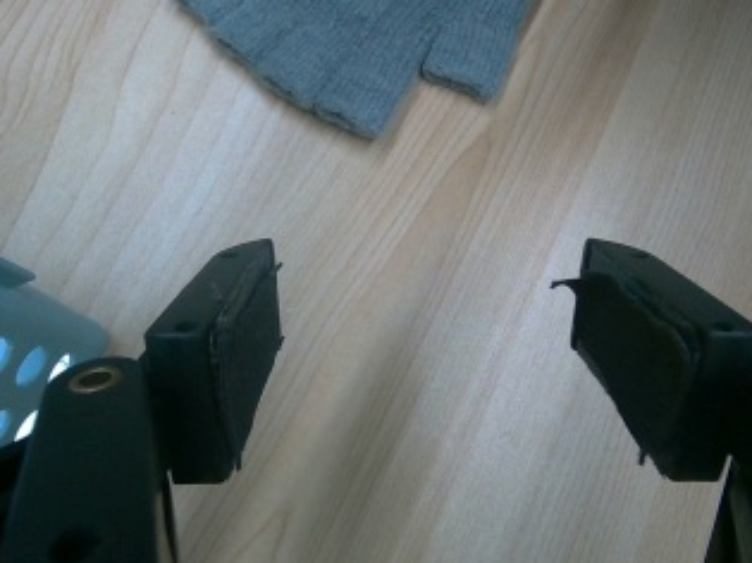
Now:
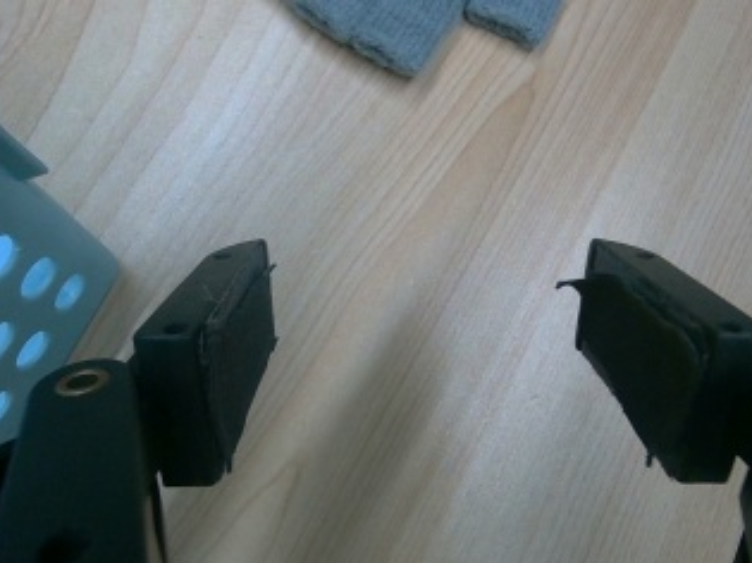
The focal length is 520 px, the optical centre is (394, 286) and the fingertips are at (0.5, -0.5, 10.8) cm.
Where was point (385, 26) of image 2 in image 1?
[345, 93]
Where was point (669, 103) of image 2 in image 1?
[619, 144]
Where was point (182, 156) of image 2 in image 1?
[162, 226]
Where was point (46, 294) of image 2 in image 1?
[39, 378]
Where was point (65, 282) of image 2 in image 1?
[56, 363]
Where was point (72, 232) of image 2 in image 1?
[60, 317]
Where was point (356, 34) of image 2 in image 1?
[319, 102]
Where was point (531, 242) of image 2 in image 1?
[494, 286]
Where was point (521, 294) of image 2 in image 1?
[486, 338]
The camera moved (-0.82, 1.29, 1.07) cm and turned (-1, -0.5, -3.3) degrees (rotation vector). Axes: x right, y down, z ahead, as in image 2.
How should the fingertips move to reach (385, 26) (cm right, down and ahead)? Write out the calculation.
In image 1: (345, 93)
Lens distortion: small
Without the rotation = (345, 93) rotated by (1, 0.5, 3.3) degrees = (361, 80)
Parallax in y = 80 - 26 = 54 px
Pixels from centre = 80 - 286 = -206 px
Depth = (focal length · move down - pixels from centre · move ahead) / parallax = (520 · 1.29 - (-206) · 1.07) / 54 = (670.8 - (-220.42)) / 54 = 891.22 / 54 = 16.5 cm
Right of the camera = (x - centre x) · depth / focal length = (385 - 394) · 16.5 / 520 = -0.3 cm
Down from the camera = (y - centre y) · depth / focal length = (26 - 286) · 16.5 / 520 = -8.2 cm
From the fingertips = (right, down, depth) - fingertips = (-0.3, -8.2, 16.5) - (0.5, -0.5, 10.8) = (-0.8, -7.7, 5.7) cm
Between the fingers? no
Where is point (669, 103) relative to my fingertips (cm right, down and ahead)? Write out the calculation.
In image 1: (619, 144)
Lens distortion: small
Without the rotation = (619, 144) rotated by (1, 0.5, 3.3) degrees = (634, 147)
Parallax in y = 147 - 103 = 44 px
Pixels from centre = 147 - 286 = -139 px
Depth = (focal length · move down - pixels from centre · move ahead) / parallax = (520 · 1.29 - (-139) · 1.07) / 44 = (670.8 - (-148.73)) / 44 = 819.53 / 44 = 18.6 cm
Right of the camera = (x - centre x) · depth / focal length = (669 - 394) · 18.6 / 520 = 9.8 cm
Down from the camera = (y - centre y) · depth / focal length = (103 - 286) · 18.6 / 520 = -6.5 cm
From the fingertips = (right, down, depth) - fingertips = (9.8, -6.5, 18.6) - (0.5, -0.5, 10.8) = (9.3, -6.0, 7.8) cm
Between the fingers? no
